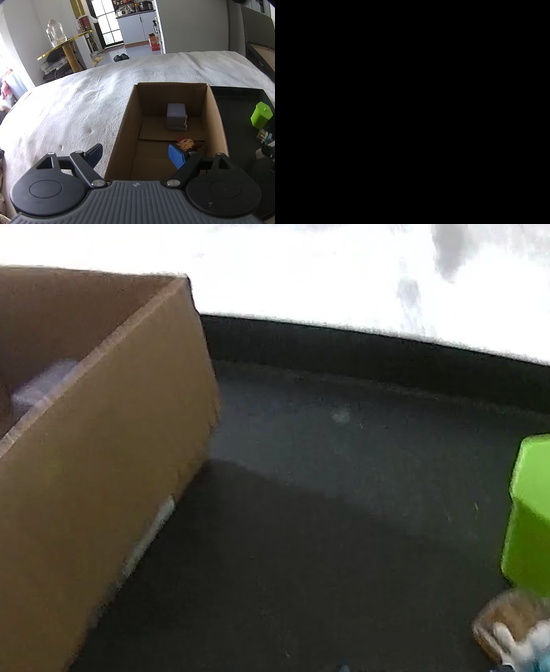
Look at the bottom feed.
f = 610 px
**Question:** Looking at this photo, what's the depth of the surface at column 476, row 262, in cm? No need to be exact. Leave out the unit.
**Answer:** 48

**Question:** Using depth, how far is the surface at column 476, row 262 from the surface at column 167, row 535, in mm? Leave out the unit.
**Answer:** 366

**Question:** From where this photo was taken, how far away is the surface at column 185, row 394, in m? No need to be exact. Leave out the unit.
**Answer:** 0.24

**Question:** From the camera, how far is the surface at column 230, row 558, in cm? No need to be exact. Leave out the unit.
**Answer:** 24

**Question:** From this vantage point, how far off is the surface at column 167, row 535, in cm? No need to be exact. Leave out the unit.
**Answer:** 26

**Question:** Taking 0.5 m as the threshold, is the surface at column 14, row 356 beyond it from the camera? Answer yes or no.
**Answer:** no

